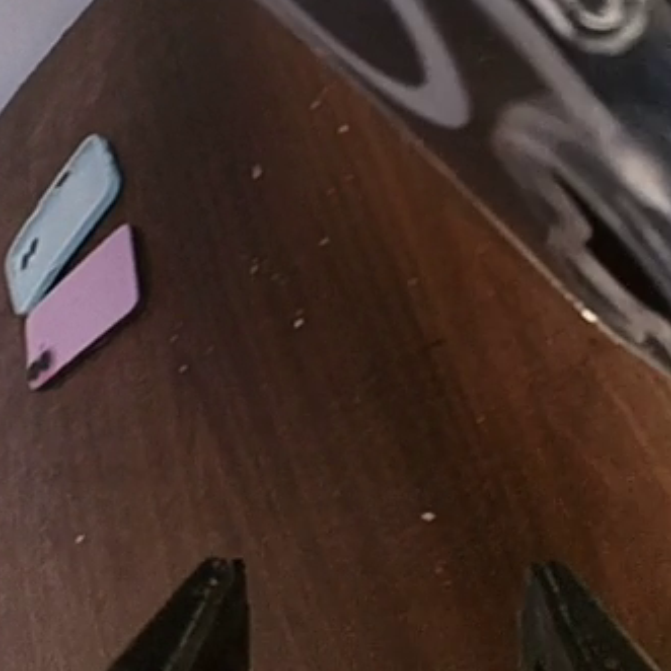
Question: Give me the fingertip distance to the pink case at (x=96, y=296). Answer in meters. Format: JSON
Answer: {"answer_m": 0.409}

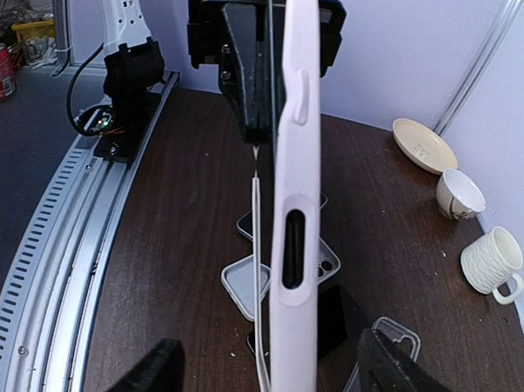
Question: Give me the fingertip distance to the dark phone at (x=342, y=320). Answer in meters. Format: JSON
Answer: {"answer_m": 0.276}

